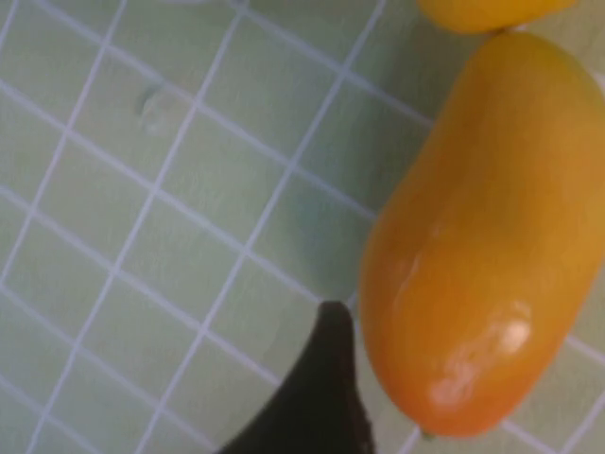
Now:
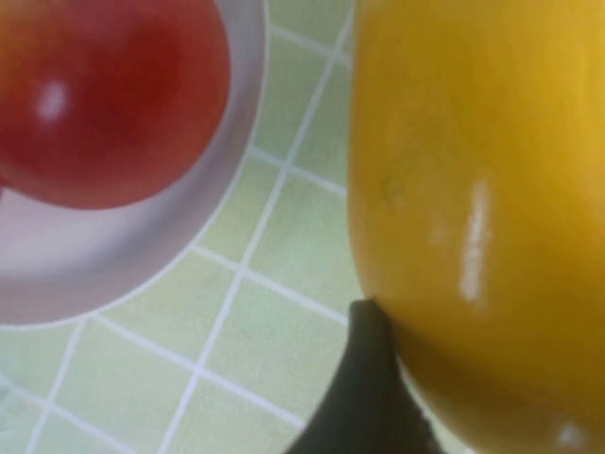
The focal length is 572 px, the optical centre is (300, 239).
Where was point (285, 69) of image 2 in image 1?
out of view
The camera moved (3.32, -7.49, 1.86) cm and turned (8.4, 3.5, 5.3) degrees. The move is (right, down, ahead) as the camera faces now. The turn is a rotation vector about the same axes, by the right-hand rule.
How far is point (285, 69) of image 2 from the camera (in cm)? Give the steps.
In image 1: out of view, so can't triangulate
Estimated depth ≈ 21.4 cm
